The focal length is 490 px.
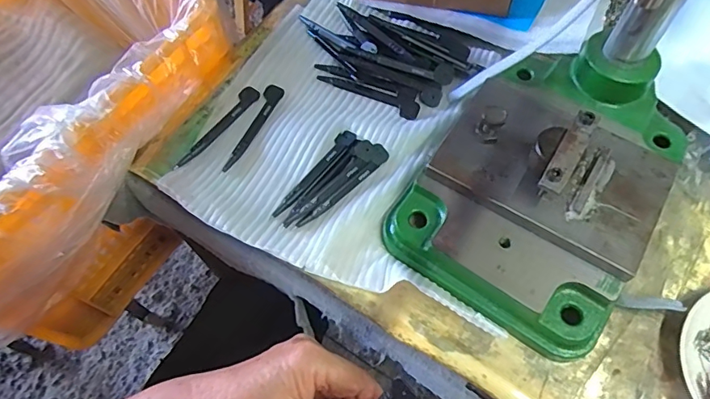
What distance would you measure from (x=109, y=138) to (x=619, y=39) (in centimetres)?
41.3

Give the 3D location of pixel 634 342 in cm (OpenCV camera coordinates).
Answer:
(19.3, 9.9, 34.2)

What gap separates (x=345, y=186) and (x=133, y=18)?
1.070ft

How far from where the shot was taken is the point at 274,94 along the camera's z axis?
438 millimetres

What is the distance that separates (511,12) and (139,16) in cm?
38.1

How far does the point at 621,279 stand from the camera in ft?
1.049

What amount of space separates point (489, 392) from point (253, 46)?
14.26 inches

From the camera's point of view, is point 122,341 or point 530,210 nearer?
point 530,210

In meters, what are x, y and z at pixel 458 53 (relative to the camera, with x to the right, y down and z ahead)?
(0.096, -0.136, 0.456)

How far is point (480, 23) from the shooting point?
0.457 metres

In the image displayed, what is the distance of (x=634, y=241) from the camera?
12.68 inches

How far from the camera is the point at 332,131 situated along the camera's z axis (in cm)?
41.6

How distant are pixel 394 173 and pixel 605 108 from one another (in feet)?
0.574

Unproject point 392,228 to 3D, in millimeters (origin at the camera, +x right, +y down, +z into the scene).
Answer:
(28, 22, 371)

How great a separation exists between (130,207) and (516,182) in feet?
1.030

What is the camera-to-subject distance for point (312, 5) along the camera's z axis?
485 mm

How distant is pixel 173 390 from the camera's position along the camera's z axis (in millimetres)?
304

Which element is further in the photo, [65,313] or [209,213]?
[65,313]

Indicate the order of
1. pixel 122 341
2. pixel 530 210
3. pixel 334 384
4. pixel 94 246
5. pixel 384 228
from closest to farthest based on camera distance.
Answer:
pixel 334 384 < pixel 530 210 < pixel 384 228 < pixel 94 246 < pixel 122 341

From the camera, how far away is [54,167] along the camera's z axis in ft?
1.201

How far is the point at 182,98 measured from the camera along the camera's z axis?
0.461 m

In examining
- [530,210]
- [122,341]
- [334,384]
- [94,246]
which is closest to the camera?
[334,384]

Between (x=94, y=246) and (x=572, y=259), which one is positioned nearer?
(x=572, y=259)
